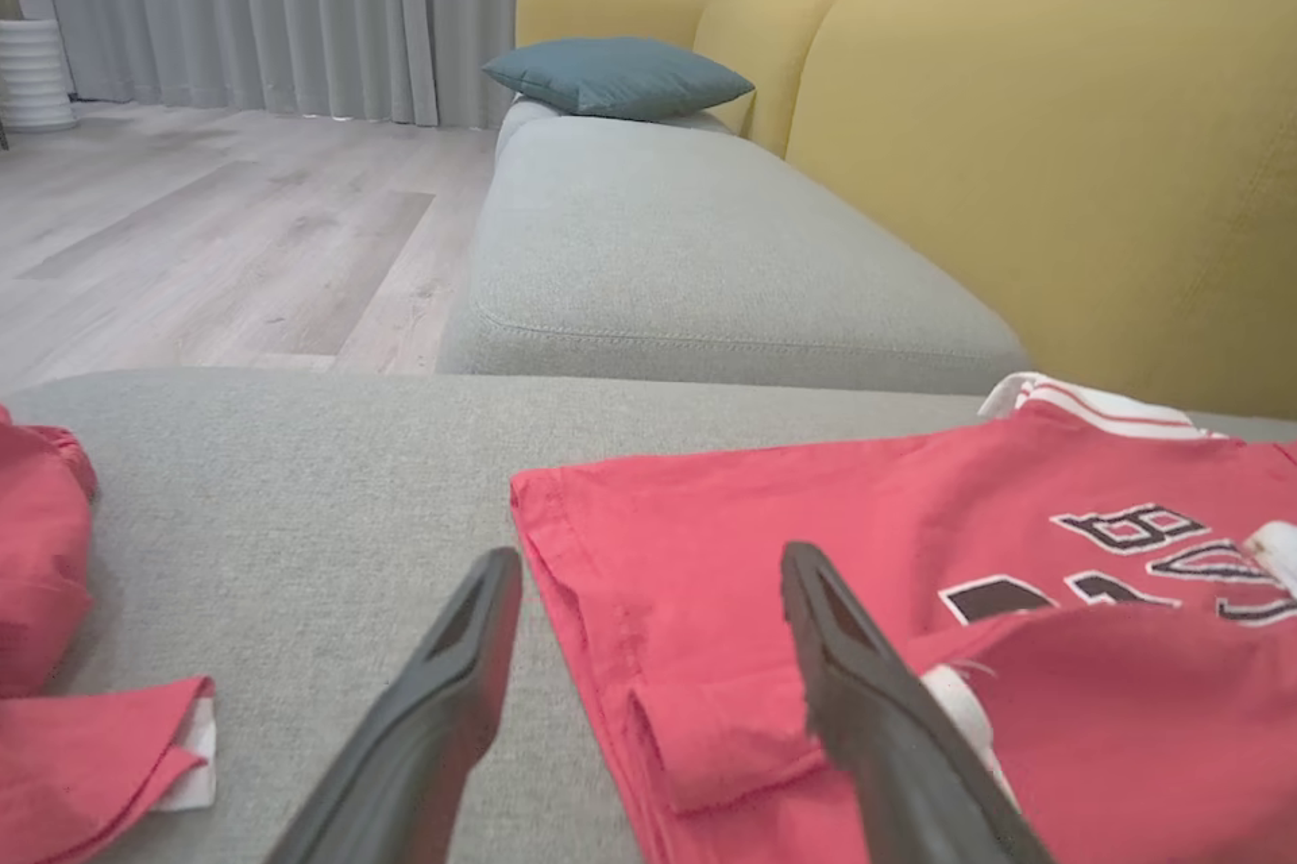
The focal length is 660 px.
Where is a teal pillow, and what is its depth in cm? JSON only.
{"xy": [632, 78], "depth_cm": 144.6}
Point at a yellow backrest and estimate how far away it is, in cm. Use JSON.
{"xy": [1196, 170], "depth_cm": 51.8}
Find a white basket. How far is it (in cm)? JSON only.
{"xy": [27, 38], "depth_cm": 221.1}
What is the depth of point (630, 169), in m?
0.929
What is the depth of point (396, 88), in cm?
310.7
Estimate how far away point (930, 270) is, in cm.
74.4
